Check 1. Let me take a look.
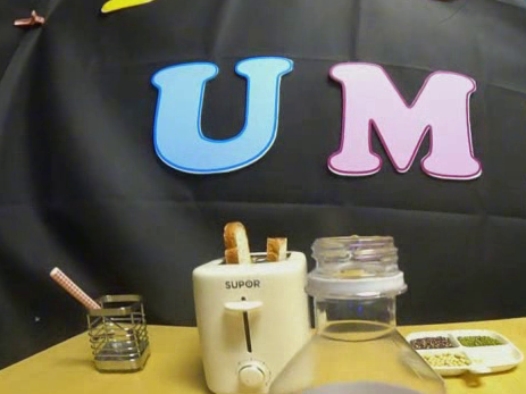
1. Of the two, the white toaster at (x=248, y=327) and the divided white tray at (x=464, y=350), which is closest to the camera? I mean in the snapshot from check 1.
the white toaster
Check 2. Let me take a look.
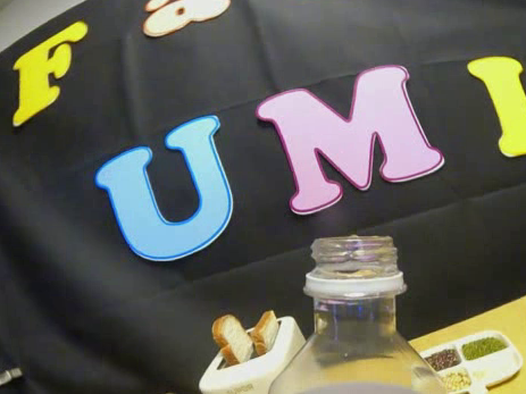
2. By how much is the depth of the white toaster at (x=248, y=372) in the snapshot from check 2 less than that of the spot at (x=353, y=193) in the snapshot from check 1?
36.5 cm
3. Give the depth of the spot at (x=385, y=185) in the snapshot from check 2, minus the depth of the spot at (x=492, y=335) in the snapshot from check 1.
29.1 cm
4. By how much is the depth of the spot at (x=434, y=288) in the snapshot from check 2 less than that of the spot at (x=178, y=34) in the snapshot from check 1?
11.0 cm
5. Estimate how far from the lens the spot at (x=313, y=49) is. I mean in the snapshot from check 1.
80.0 cm
